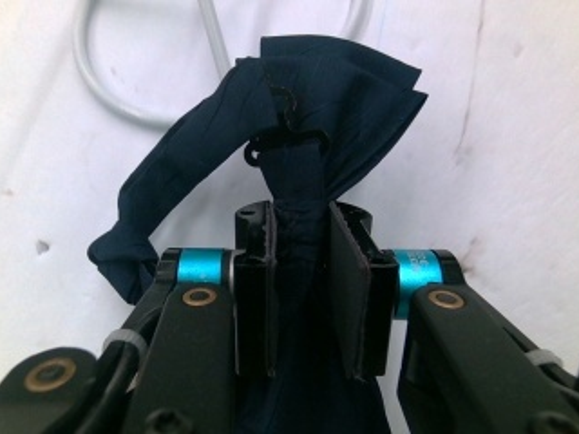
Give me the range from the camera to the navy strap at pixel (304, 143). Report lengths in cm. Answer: ~9.6 cm
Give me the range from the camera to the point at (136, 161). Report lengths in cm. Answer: ~15.8 cm
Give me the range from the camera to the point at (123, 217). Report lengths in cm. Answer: ~11.9 cm
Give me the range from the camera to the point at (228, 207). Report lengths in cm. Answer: ~14.7 cm
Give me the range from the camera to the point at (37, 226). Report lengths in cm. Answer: ~15.5 cm
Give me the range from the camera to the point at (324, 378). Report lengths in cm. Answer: ~8.8 cm
